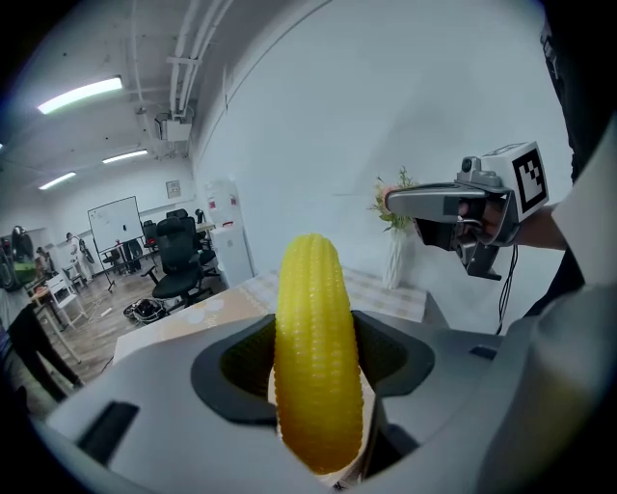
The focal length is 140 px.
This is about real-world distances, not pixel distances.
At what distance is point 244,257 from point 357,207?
4.421ft

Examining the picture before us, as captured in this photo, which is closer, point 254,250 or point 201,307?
point 201,307

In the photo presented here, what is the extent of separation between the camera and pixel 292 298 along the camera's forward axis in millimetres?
97

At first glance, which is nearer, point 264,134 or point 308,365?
point 308,365

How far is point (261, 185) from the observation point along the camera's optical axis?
96.4 cm

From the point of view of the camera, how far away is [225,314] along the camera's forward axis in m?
0.40

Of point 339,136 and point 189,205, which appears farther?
point 189,205

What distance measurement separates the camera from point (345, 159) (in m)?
0.50

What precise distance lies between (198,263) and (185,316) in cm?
123.1

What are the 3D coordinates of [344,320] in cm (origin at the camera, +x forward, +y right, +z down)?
(9.2, 2.4, 5.2)

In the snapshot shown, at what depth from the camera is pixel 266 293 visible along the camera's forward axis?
19.62 inches

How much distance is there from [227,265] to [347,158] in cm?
145.2

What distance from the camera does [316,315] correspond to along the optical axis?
0.09 meters

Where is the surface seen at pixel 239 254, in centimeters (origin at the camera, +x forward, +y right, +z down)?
(146.4, -74.1, 9.7)

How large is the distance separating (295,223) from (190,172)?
15.693 ft

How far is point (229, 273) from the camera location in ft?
4.71

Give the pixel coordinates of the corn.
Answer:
[313, 347]

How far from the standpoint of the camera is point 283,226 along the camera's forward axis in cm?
90.8
